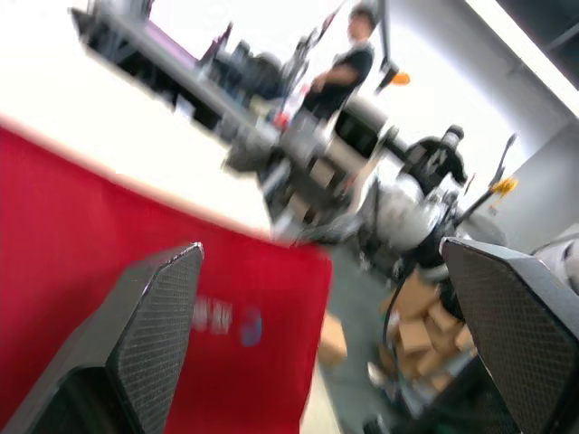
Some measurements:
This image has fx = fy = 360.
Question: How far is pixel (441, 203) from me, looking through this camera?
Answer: 13.5 in

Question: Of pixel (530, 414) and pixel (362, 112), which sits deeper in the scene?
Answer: Pixel (362, 112)

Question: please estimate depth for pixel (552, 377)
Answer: 2.4 in

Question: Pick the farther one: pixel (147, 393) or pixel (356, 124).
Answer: Pixel (356, 124)

